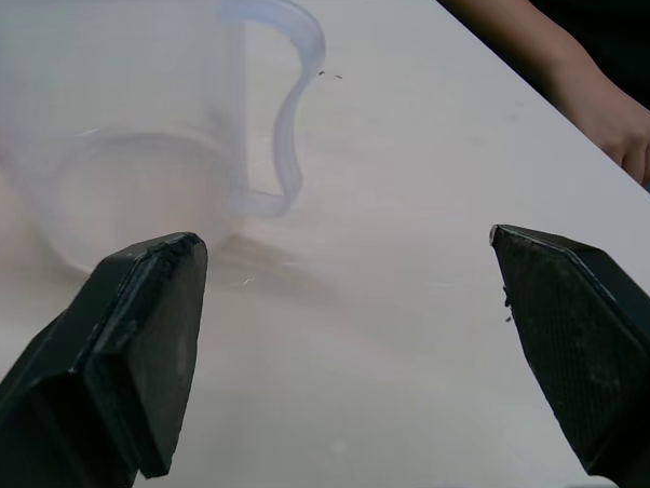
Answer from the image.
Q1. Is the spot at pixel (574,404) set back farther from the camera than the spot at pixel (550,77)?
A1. Nope

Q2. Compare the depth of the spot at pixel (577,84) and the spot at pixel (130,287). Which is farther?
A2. Farther: the spot at pixel (577,84)

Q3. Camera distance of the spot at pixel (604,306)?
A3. I'd say 63mm.

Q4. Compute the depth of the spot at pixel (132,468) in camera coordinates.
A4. Estimated at 64mm.

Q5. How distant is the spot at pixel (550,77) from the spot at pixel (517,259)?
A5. Approximately 436mm.

